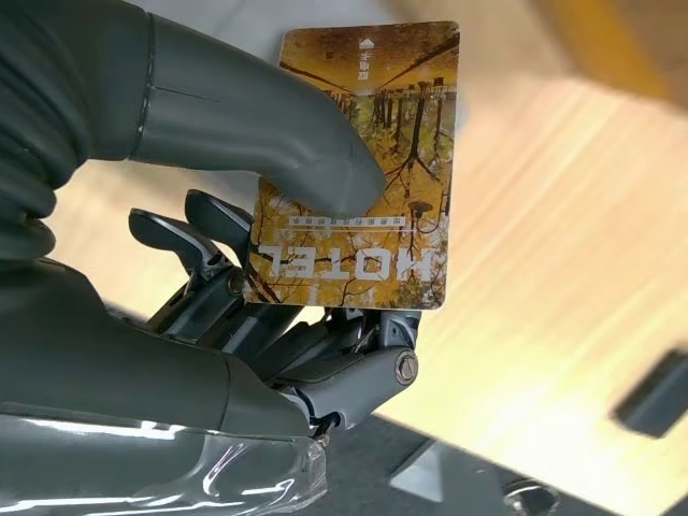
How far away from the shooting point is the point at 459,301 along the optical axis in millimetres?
271

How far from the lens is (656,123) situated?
228mm

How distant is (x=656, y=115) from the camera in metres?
0.23

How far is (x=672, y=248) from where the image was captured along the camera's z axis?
10.75 inches

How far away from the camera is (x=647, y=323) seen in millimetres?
302

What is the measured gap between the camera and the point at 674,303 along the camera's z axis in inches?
11.73

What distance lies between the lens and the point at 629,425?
0.34m

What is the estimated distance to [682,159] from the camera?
241 mm

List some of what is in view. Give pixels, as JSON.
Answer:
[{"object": "yellow hotel key card", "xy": [410, 188]}]
